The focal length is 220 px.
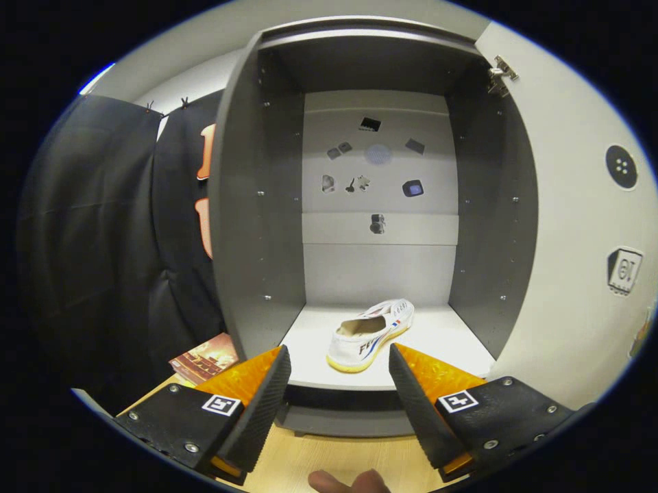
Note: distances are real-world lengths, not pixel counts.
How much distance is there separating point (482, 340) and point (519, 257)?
0.178 meters

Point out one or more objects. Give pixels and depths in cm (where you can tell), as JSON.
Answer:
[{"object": "cabinet floor", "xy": [444, 339], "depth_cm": 31.9}, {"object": "open shoe cabinet", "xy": [252, 205], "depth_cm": 28.9}, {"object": "white shoe", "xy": [370, 334], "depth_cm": 29.8}, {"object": "cabinet door", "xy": [574, 233]}, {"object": "book", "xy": [205, 359], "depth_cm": 51.3}]

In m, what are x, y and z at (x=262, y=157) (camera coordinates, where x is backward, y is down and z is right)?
(-0.307, -0.155, -0.102)

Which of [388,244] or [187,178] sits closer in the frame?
[388,244]

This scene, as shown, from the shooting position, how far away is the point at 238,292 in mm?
249

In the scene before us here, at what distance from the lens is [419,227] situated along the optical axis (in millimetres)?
480

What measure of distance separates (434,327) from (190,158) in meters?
1.141

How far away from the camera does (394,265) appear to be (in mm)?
499

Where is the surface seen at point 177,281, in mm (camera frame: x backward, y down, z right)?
(-868, 179, -710)

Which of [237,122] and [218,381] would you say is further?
[237,122]

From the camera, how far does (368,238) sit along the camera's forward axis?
50.3 cm

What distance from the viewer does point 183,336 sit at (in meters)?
0.839

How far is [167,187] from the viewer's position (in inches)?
32.96

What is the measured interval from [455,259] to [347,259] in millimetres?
257

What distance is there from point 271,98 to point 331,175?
25.5 cm

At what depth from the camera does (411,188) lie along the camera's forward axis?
47.8cm

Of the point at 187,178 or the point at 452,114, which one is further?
the point at 187,178

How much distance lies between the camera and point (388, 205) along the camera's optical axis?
1.611 ft
